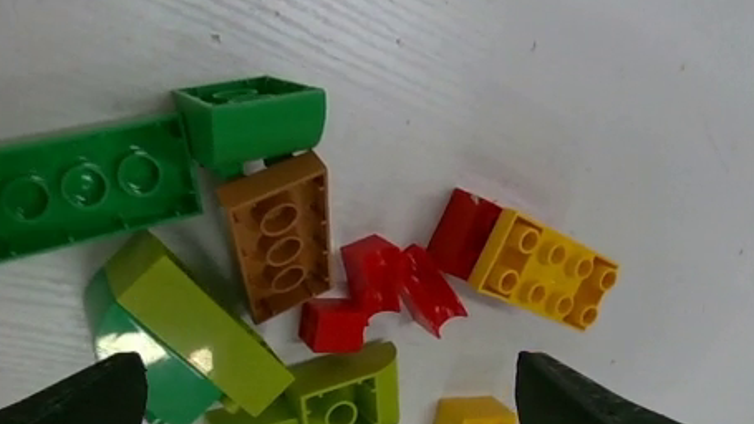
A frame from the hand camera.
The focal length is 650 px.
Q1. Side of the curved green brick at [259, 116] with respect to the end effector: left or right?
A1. Left

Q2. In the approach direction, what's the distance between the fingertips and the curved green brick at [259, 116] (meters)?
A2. About 0.06 m

